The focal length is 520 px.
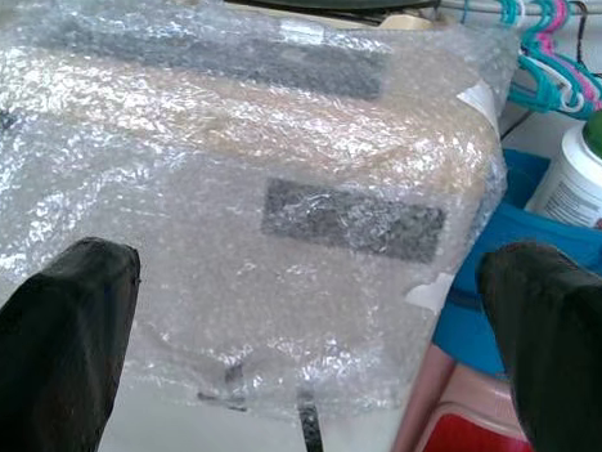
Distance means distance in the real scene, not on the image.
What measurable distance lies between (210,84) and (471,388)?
552 millimetres

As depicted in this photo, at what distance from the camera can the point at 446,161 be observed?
0.382 m

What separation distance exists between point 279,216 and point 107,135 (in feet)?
0.490

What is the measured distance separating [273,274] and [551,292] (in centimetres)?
35.5

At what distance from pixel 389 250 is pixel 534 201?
34.4 centimetres

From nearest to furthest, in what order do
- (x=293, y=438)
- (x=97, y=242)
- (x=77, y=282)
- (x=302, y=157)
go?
(x=77, y=282) < (x=97, y=242) < (x=302, y=157) < (x=293, y=438)

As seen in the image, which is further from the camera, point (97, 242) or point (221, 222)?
point (221, 222)

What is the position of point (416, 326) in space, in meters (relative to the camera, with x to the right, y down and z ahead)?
(0.091, 0.080, 0.428)

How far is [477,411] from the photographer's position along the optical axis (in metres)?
0.725

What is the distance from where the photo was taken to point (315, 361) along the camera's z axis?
45.0 cm

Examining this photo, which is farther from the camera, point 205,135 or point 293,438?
point 293,438

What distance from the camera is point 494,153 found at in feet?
1.246

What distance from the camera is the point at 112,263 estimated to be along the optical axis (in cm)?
8.9

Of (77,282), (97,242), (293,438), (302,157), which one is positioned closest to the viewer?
(77,282)

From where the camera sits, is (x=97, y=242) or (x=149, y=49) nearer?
(x=97, y=242)

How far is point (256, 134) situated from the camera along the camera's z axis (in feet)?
1.285

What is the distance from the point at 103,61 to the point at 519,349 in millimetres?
394

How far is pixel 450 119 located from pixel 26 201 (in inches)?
13.48

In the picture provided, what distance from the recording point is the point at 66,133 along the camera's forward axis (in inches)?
16.15

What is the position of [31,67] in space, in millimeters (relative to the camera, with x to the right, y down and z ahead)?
(-215, -126, 408)

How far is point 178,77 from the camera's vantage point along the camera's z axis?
0.393 metres

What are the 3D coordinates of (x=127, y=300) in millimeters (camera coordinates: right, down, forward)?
(-32, 14, 96)

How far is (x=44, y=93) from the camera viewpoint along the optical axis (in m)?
0.408
